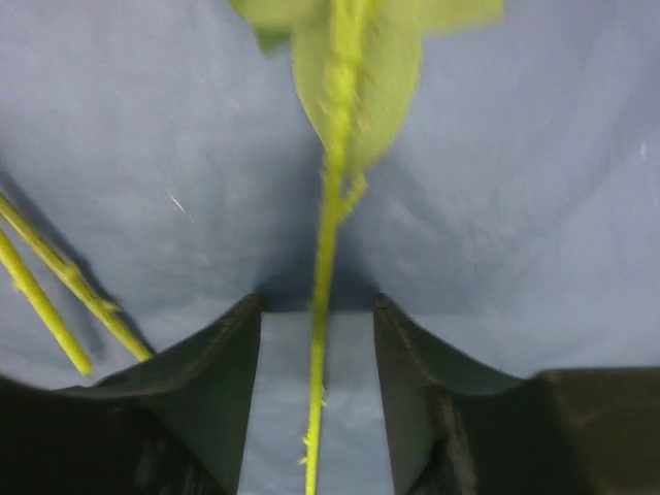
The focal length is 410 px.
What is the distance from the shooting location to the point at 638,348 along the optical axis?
0.17 metres

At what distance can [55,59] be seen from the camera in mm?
108

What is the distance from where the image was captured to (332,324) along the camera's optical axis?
0.16 metres

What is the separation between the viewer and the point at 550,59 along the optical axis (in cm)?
11.2

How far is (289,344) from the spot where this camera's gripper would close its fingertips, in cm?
2.5

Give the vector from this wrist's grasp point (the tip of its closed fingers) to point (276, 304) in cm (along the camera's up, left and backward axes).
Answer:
(-0.1, 1.5, -0.3)

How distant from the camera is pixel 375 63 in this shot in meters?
0.11

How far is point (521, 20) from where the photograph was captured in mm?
107

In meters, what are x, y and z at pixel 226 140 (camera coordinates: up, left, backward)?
(0.033, 0.032, -0.121)

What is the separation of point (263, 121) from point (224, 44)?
22 millimetres

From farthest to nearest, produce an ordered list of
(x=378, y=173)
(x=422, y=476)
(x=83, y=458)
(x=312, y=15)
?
(x=378, y=173), (x=312, y=15), (x=422, y=476), (x=83, y=458)

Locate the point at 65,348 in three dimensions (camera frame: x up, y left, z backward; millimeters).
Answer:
(-36, 98, -146)

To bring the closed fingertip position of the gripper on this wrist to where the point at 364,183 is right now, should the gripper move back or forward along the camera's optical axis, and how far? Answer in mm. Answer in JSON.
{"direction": "back", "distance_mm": 21}

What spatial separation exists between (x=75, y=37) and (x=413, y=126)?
0.10 m

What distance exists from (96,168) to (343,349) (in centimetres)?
10.9

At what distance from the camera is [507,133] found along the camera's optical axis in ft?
0.40

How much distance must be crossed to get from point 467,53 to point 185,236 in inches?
4.08

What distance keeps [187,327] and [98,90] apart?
0.287 ft

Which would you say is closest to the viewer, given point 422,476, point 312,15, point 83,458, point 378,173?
point 83,458

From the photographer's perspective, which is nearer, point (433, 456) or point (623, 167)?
point (433, 456)

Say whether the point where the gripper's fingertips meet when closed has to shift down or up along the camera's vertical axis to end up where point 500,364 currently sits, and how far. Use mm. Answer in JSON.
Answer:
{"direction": "down", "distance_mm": 29}

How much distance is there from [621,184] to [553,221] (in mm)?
23

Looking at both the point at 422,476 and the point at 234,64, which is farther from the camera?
the point at 234,64

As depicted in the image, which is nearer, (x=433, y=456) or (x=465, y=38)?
(x=433, y=456)

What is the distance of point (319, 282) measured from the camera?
0.15 metres

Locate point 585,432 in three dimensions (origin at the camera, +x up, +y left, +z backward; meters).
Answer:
(-0.014, -0.020, -0.031)

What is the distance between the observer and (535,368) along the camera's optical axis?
17.2 cm
